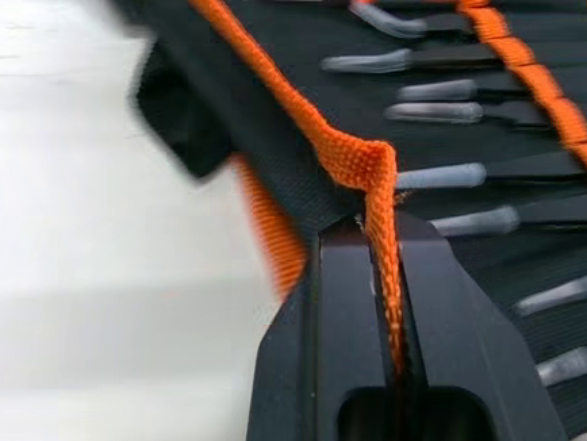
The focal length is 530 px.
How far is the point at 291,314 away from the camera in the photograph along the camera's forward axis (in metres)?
0.070

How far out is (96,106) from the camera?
138mm

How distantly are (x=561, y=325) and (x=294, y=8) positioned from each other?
11.9 cm

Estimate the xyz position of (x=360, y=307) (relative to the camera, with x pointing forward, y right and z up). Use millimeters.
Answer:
(66, 8, -11)

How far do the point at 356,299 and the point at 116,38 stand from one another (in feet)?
0.386

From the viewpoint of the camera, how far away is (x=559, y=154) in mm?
151

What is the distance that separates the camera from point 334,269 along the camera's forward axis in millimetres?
71

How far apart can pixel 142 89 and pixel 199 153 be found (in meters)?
0.023

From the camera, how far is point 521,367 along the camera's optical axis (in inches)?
2.44

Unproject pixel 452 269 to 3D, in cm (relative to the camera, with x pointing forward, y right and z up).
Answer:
(7.2, 2.2, -0.7)

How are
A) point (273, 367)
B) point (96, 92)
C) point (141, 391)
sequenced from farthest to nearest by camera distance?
point (96, 92), point (141, 391), point (273, 367)

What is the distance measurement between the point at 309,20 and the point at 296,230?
78mm

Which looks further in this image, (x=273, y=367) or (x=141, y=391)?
(x=141, y=391)

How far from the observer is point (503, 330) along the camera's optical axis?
0.066 m

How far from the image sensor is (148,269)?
0.122 meters

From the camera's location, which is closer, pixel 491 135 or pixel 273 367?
pixel 273 367

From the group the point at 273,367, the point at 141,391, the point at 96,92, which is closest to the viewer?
the point at 273,367

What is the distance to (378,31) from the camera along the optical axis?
16.6 cm

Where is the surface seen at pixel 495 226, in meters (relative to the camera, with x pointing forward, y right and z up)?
(0.136, 0.053, -0.002)

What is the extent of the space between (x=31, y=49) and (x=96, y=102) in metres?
0.024

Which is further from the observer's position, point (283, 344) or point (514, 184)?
point (514, 184)

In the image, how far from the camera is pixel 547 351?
119mm
